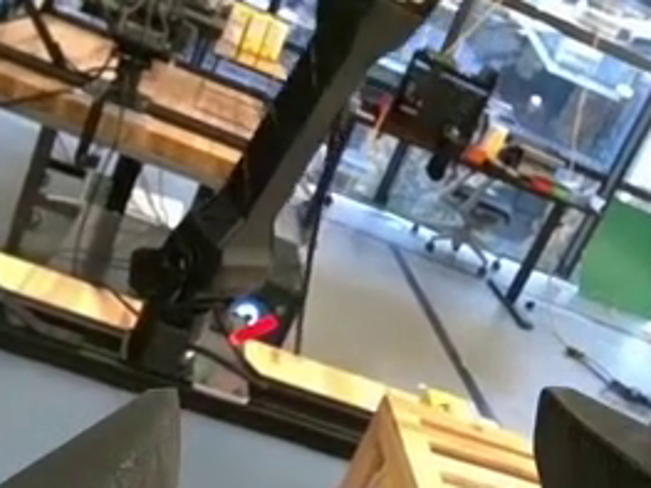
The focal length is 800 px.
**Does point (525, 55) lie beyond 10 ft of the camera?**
Yes.

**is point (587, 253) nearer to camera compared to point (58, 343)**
No.

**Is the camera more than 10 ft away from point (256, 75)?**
No.

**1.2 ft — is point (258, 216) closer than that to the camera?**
No.

